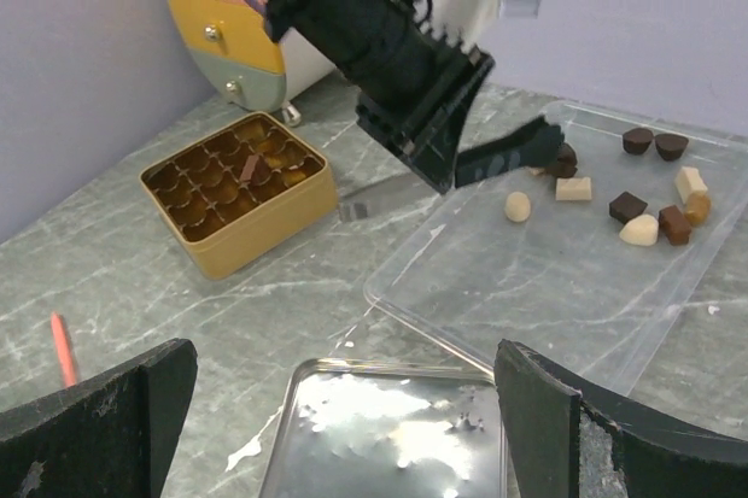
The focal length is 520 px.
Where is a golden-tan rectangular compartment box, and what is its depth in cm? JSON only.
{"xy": [232, 217], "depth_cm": 57.4}
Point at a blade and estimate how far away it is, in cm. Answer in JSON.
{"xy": [402, 189], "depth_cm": 46.3}
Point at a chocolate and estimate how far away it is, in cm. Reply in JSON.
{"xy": [630, 205], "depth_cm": 51.3}
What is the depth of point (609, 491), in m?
0.08
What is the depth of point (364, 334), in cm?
49.2
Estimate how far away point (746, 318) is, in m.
0.43
